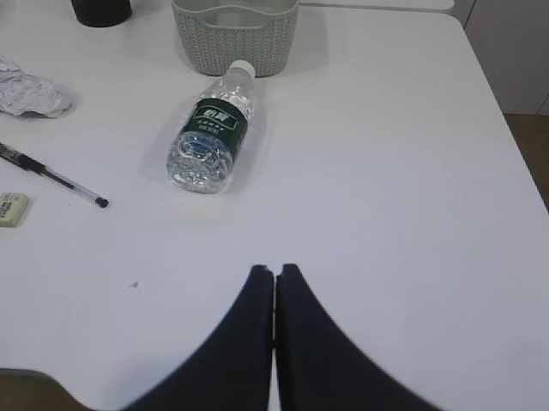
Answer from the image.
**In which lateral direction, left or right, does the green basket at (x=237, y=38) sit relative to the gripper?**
left

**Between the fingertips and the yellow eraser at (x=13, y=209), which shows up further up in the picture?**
the yellow eraser at (x=13, y=209)

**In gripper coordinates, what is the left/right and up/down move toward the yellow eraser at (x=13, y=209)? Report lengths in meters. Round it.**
0.23 m to the left, 0.11 m down

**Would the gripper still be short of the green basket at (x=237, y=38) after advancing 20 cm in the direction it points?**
yep

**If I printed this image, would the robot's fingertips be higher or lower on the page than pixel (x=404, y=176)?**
lower

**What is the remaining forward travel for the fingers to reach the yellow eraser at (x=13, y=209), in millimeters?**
about 255 mm

